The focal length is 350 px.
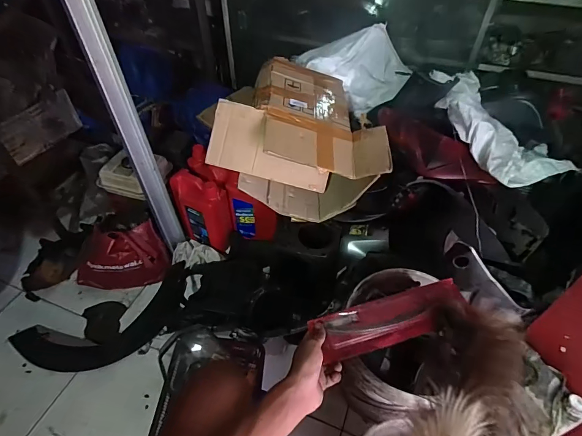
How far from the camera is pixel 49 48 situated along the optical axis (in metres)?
1.363

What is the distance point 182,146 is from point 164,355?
82.5 cm

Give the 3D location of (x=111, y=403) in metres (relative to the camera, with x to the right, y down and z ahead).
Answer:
(-0.544, 0.562, 1.065)

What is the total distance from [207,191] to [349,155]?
0.549m

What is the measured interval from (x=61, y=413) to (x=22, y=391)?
0.173 m

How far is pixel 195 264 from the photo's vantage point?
4.418 ft

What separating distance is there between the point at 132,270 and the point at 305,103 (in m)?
0.864

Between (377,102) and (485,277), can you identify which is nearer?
(485,277)

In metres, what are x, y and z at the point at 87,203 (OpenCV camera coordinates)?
(-0.905, -0.064, 1.564)

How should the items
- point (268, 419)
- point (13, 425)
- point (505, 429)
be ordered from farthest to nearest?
point (13, 425), point (505, 429), point (268, 419)

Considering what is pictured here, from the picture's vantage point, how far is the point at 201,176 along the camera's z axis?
4.317 ft

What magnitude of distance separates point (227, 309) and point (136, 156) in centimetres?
59.5

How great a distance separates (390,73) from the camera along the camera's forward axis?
4.237ft

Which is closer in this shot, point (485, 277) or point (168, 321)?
point (485, 277)

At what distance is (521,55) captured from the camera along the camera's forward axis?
1346mm

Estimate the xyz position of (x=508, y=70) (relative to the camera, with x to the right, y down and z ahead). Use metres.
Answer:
(0.774, -0.524, 1.247)

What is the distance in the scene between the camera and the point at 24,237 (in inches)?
61.91

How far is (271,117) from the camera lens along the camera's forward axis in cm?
88.2

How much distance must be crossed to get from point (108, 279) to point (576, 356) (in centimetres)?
144.0

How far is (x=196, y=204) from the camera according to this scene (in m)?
1.276

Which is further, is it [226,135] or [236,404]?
[226,135]

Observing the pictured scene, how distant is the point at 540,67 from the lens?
130.5cm

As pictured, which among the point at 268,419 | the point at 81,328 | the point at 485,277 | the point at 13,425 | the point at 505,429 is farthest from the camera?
the point at 81,328
